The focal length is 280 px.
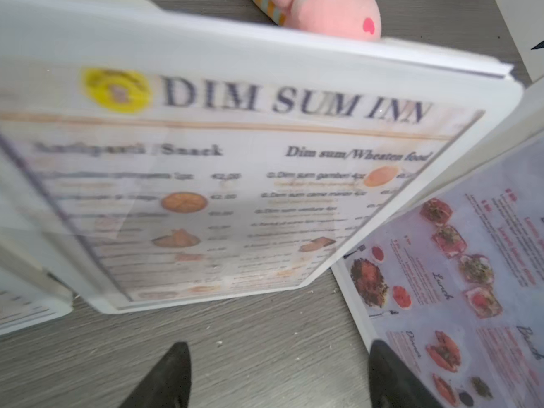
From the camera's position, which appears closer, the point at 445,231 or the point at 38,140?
the point at 38,140

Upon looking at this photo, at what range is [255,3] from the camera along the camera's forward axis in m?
0.32

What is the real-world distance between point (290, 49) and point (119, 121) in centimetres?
4.8

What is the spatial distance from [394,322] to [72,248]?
22.2 cm

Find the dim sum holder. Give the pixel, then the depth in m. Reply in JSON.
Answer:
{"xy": [213, 177], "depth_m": 0.099}

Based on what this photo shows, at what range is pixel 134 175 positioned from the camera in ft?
0.30

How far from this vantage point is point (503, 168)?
148 mm

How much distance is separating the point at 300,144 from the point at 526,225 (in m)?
0.14

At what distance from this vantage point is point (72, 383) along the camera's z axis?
0.20 metres

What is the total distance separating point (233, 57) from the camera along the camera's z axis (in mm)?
65

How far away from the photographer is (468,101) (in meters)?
0.09

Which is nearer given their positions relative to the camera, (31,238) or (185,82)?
(185,82)

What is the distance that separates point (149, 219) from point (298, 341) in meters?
0.19

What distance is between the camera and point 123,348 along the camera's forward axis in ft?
0.70

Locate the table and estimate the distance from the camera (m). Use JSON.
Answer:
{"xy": [257, 349], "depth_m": 0.240}

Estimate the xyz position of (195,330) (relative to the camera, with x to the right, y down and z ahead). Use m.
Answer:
(-0.063, 0.097, 0.230)

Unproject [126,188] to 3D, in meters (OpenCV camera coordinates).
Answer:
(-0.050, -0.005, 0.096)

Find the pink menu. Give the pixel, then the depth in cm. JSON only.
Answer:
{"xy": [514, 284], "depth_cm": 15.1}

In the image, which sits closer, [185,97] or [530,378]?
[185,97]

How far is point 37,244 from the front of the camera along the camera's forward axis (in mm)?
114
